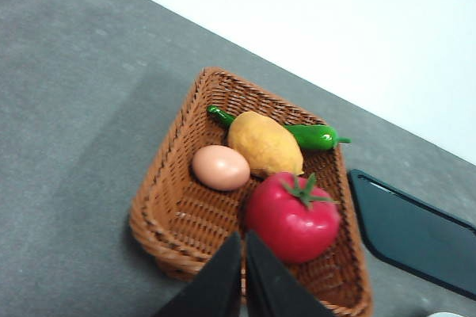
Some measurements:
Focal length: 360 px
Question: Left or right: where is the yellow fruit near (264, 144) relative to the jaws?
Answer: Right.

Question: What is the depth value of the yellow fruit near (264, 144), in cm?
Answer: Approx. 37.2 centimetres.

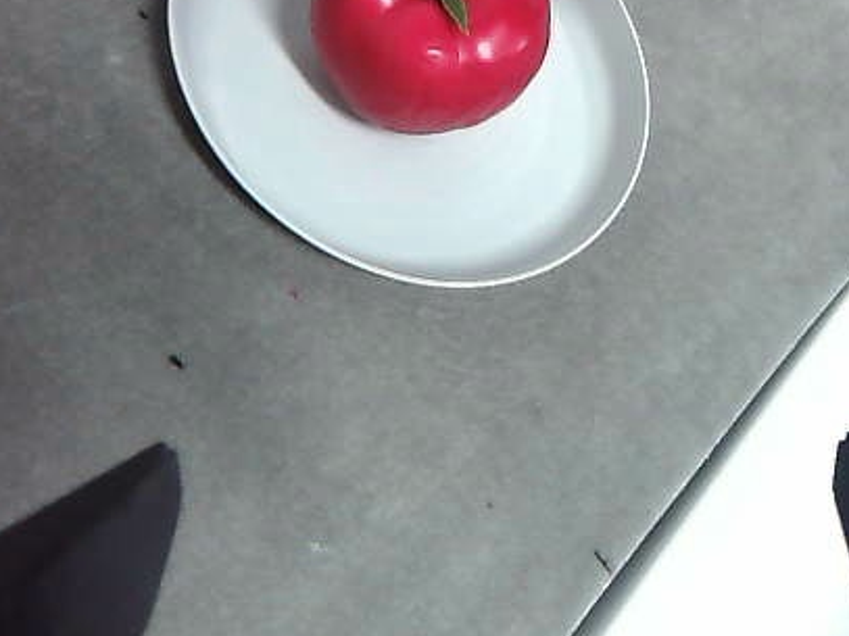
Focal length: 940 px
Question: Left or right: where is the plate near (263, 130) relative to the jaws?
Answer: Left.

Question: What is the depth value of the tomato near (430, 17), in cm?
Answer: Approx. 30.3 centimetres.

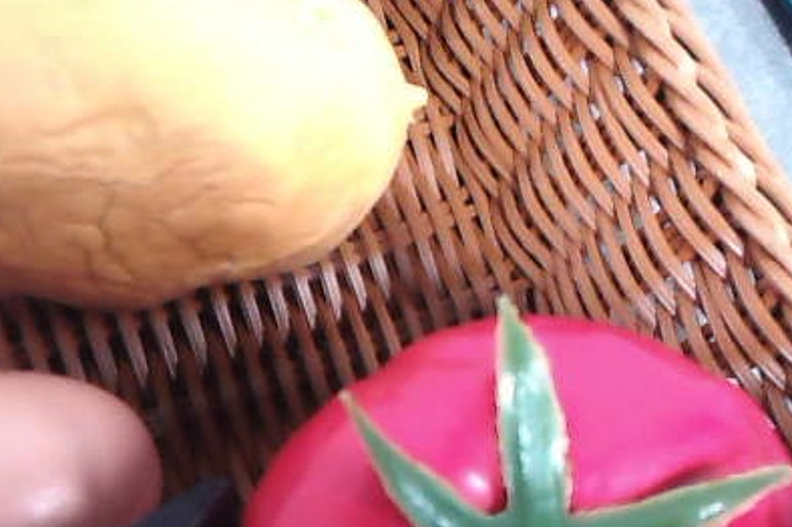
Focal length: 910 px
Question: Left or right: where is the yellow fruit near (117, 97) relative to the jaws?
Answer: Left.

Question: What is the depth value of the yellow fruit near (117, 97), in cm?
Answer: Approx. 13.0 centimetres.

